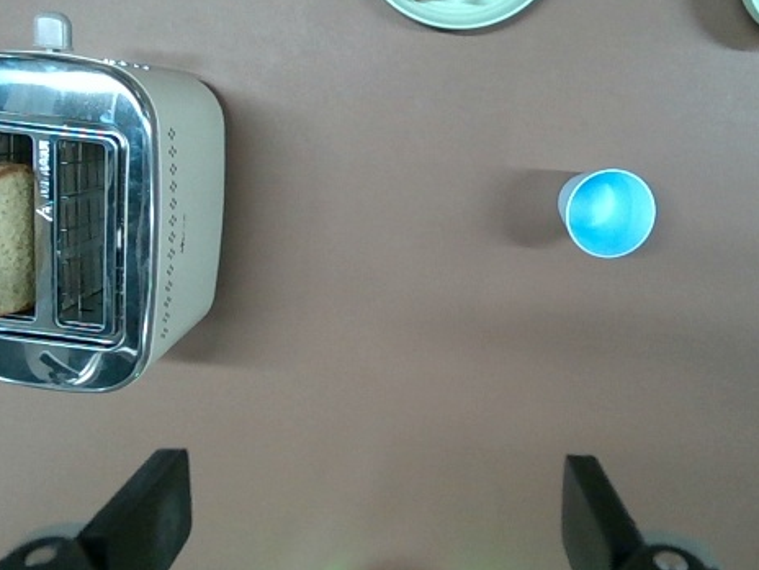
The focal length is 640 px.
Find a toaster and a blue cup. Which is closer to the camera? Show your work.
Toaster: pixel (120, 140), depth ≈ 44.4 cm
Blue cup: pixel (606, 208), depth ≈ 60.5 cm
Depths: 44.4 < 60.5
Answer: toaster
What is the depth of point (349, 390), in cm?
67.3
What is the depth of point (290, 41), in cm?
60.1
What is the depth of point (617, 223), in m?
0.594
